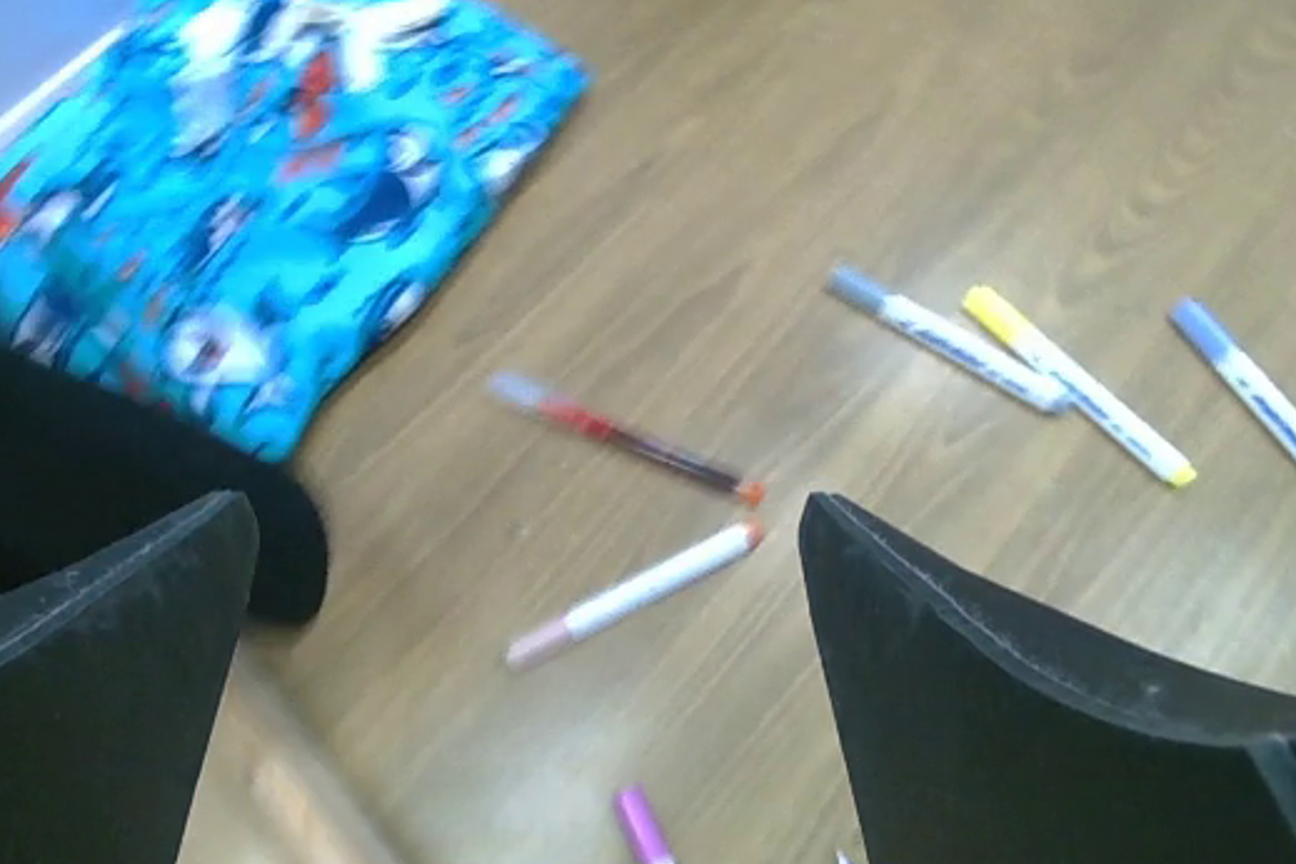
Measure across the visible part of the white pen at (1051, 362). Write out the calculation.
Actual span ≈ 12.5 cm
Edge pixels: (969, 291), (1189, 483)
Span in pixels = sqrt((1189 - 969)^2 + (483 - 291)^2) = 292 px
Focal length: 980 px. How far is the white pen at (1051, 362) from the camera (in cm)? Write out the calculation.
Distance from the camera = focal length * actual span / span in pixels = 980 * 12.5 / 292 = 42.0 cm
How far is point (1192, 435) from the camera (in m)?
0.427
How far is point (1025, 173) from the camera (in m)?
0.492
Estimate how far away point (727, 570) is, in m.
0.433
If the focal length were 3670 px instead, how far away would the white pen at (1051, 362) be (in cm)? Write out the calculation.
Distance from the camera = focal length * actual span / span in pixels = 3670 * 12.5 / 292 = 157.1 cm
